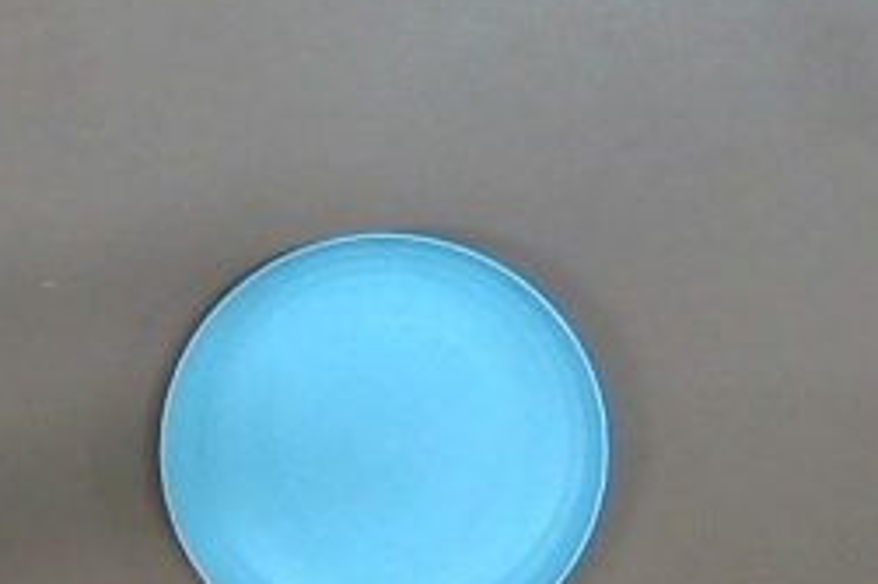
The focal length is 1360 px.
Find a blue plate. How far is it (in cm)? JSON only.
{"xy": [386, 449], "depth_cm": 62.3}
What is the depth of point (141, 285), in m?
0.62
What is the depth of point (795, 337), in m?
0.62
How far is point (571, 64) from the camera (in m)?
0.61
